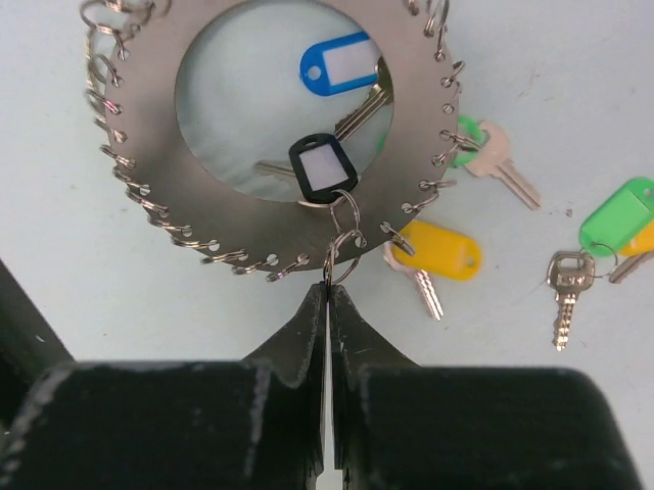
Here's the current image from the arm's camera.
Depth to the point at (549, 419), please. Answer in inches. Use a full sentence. In camera coordinates, the point at (549, 419) has a depth of 1.2 inches.
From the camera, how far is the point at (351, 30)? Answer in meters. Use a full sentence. Measured from the camera, the point at (351, 30) is 0.177 meters away.
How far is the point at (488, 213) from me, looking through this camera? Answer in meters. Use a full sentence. In camera coordinates, the point at (488, 213) has a depth of 0.199 meters.
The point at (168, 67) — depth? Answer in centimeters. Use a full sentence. In this image, the depth of the point at (168, 67) is roughly 15.5 centimeters.
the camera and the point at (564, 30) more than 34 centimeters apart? No
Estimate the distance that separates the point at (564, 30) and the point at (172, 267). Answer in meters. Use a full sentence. Taking depth into account, the point at (564, 30) and the point at (172, 267) are 0.218 meters apart.
